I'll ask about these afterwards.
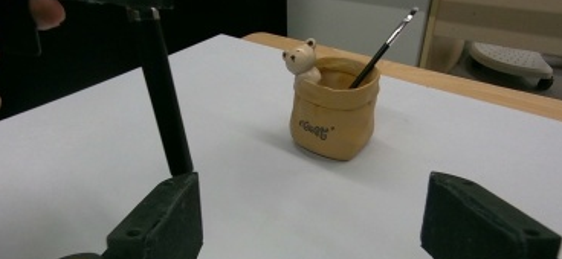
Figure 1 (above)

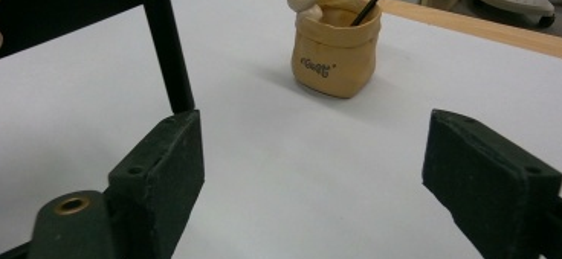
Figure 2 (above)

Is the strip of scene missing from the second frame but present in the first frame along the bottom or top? top
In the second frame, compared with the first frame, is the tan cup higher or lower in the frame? higher
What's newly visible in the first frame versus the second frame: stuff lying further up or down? up
